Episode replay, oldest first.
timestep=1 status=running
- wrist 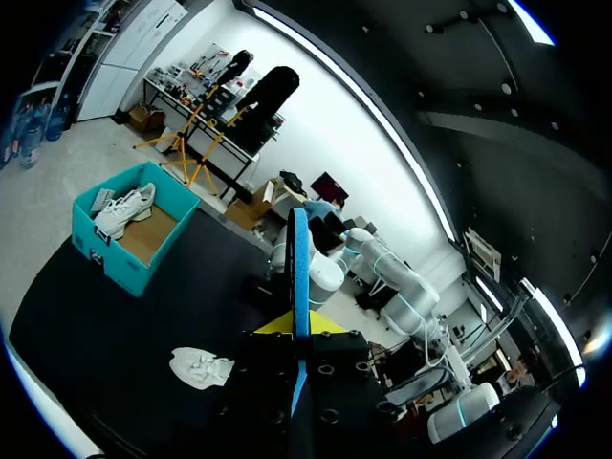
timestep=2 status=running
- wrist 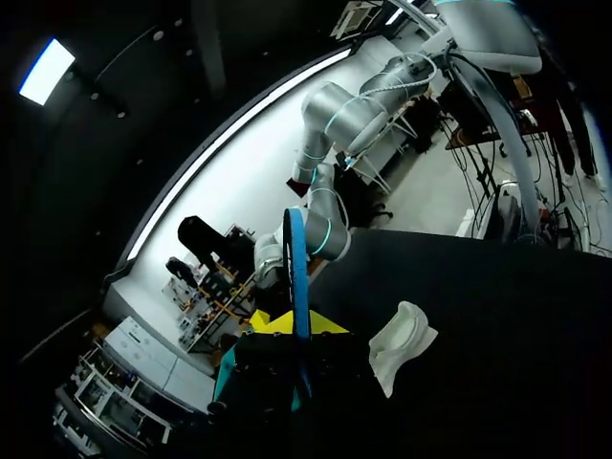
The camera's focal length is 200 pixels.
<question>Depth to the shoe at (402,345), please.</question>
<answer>Its depth is about 0.32 m.</answer>
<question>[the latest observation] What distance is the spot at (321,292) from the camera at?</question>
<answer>Approximately 0.91 m.</answer>
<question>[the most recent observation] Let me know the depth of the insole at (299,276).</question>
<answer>It's roughly 0.09 m from the lens.</answer>
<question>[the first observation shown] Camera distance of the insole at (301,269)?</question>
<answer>That's 0.09 m.</answer>
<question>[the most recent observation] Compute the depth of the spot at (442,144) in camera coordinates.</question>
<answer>I'd estimate 2.49 m.</answer>
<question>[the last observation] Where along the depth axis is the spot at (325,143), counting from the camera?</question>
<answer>It's 0.56 m away.</answer>
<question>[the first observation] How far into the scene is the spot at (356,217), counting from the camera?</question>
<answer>Somewhere near 3.65 m.</answer>
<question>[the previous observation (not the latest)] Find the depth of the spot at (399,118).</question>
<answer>Estimated at 2.42 m.</answer>
